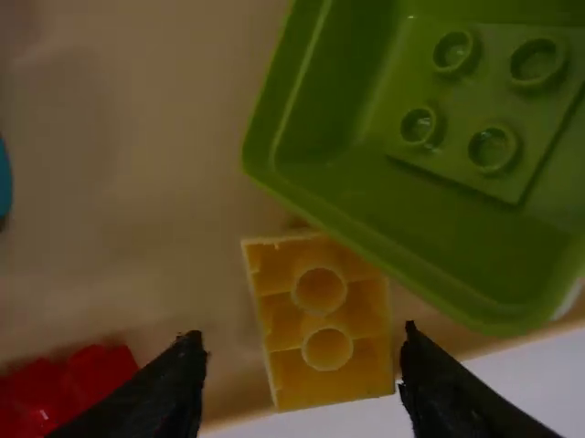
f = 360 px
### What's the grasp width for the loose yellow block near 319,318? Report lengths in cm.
3.2 cm.

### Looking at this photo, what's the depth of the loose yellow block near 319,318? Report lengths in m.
0.089 m.

